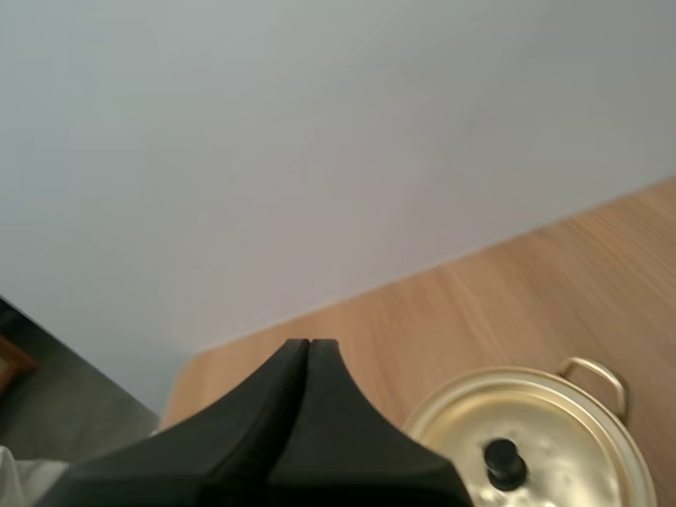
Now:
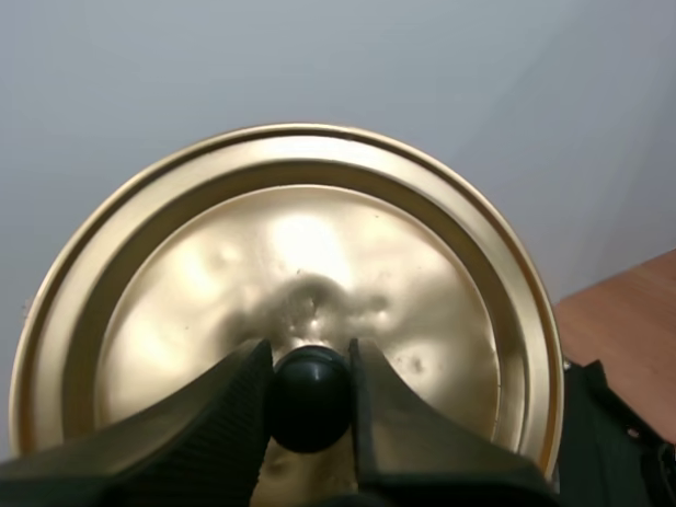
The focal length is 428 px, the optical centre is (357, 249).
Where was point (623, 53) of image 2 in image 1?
out of view
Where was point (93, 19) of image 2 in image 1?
out of view
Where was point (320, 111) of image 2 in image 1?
out of view
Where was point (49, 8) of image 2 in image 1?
out of view
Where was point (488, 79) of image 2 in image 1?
out of view
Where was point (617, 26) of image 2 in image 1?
out of view
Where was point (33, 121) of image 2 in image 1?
out of view
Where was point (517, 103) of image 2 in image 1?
out of view
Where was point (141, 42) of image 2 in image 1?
out of view
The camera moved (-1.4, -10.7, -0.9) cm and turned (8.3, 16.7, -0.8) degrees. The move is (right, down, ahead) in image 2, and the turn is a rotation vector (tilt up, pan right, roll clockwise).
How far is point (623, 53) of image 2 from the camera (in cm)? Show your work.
Same point in image 1: out of view, so can't triangulate
Depth ~ 50.2 cm
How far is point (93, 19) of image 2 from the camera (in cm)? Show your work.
Same point in image 1: out of view, so can't triangulate
Depth ~ 30.5 cm
